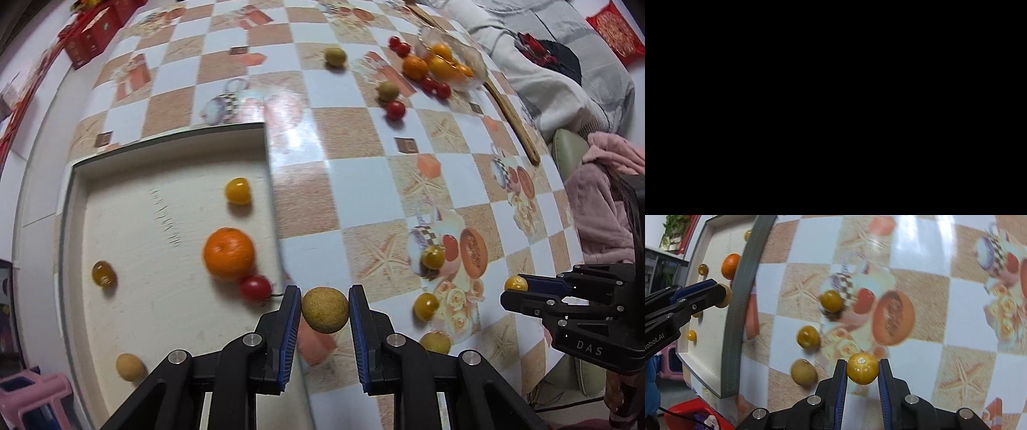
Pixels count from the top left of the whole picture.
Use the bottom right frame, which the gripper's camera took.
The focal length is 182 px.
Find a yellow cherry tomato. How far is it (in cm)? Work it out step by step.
Location: (862, 368)
Edges: (861, 385), (864, 352)
Apparent size = sqrt((864 - 861)^2 + (385 - 352)^2) = 33 px
Actual size: about 2.2 cm
Distance from the camera = focal length * actual size / apparent size = 182 * 2.2 / 33 = 12.1 cm
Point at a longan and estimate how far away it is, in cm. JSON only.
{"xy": [803, 372], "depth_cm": 16.9}
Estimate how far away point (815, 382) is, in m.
0.19
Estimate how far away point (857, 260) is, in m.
0.19
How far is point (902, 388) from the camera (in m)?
0.08
